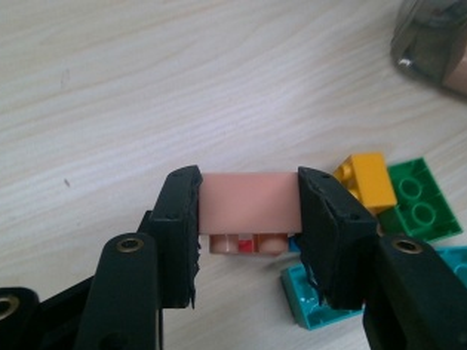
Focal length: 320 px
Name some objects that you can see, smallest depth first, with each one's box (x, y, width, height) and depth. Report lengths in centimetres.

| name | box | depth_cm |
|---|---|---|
| teal toy block | [282, 264, 80, 67] | 16.4 |
| yellow toy block | [334, 153, 63, 62] | 17.9 |
| teal toy block | [378, 159, 85, 83] | 18.6 |

